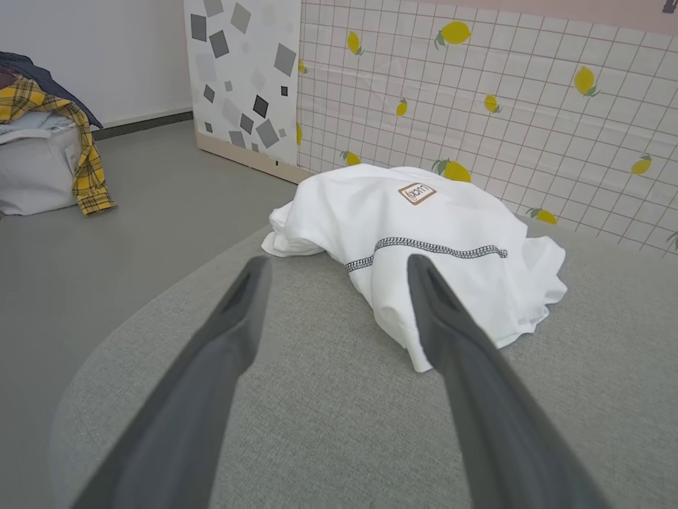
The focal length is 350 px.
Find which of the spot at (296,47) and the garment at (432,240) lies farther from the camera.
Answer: spot at (296,47)
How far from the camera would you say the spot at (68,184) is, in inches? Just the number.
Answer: 40.0
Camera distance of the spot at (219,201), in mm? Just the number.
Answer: 1183
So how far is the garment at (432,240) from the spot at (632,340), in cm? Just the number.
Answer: 18.5
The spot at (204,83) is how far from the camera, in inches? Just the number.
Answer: 51.0
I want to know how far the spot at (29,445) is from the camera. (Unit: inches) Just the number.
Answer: 21.0
